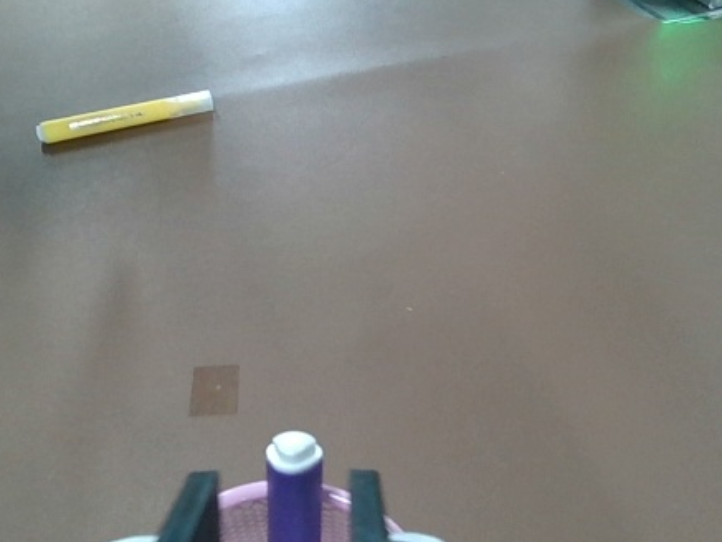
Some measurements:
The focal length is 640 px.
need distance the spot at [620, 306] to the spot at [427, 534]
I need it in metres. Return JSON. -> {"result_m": 0.176}
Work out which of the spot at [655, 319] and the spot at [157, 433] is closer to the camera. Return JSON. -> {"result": "spot at [157, 433]"}
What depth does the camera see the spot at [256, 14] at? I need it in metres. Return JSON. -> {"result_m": 0.631}
